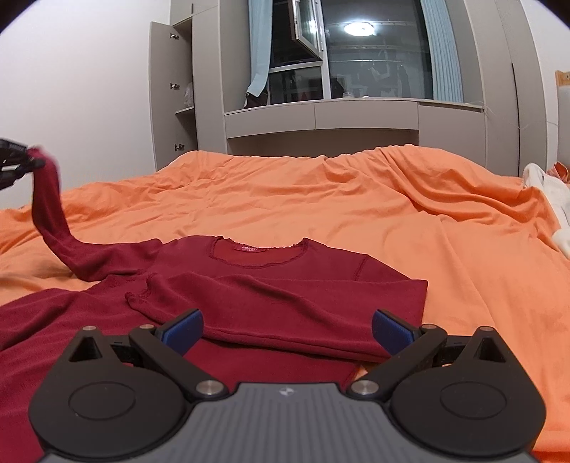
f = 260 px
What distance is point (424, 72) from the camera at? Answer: Maybe 180.6 cm.
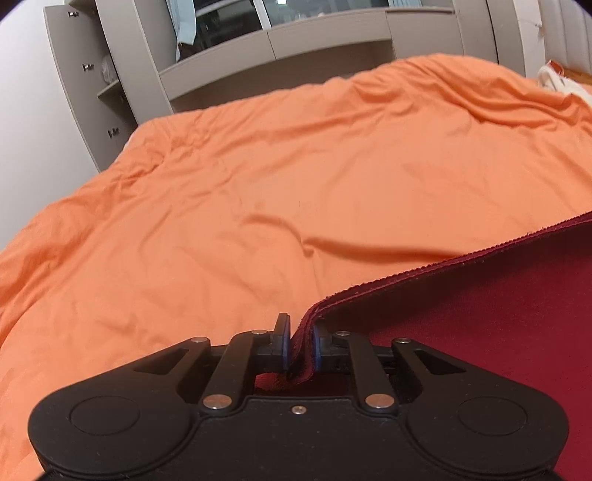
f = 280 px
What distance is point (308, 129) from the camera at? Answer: Maybe 60.9 cm.
